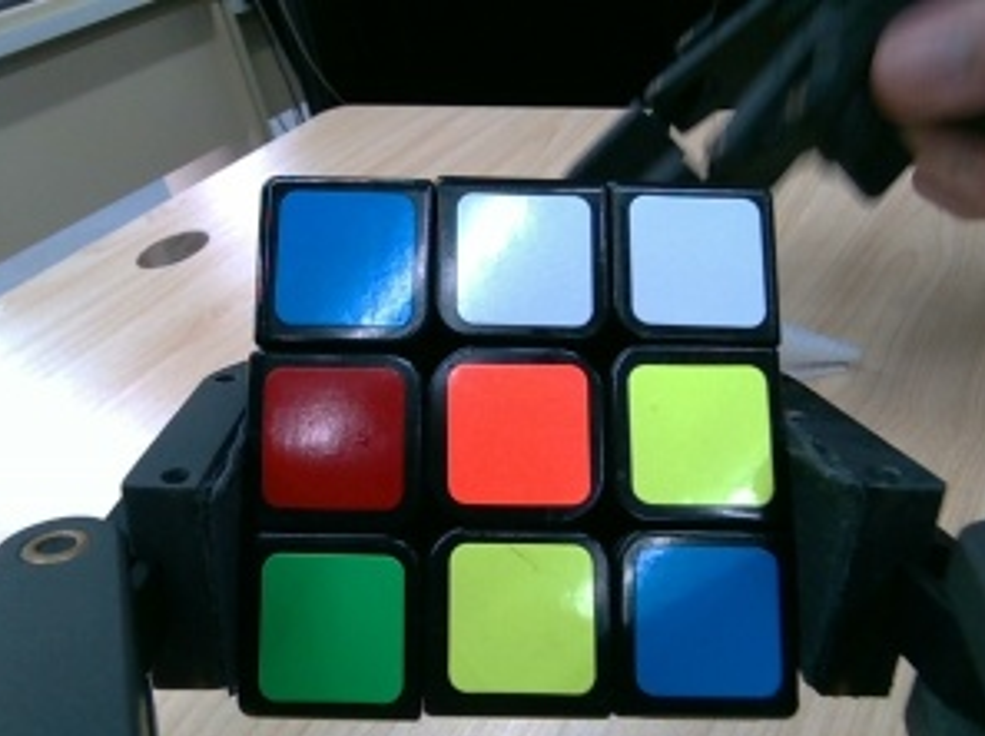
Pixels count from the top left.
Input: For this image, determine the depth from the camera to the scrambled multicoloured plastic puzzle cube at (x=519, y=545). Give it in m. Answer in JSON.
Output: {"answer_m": 0.080}
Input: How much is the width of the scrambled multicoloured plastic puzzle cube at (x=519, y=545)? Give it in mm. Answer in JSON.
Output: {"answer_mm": 61}
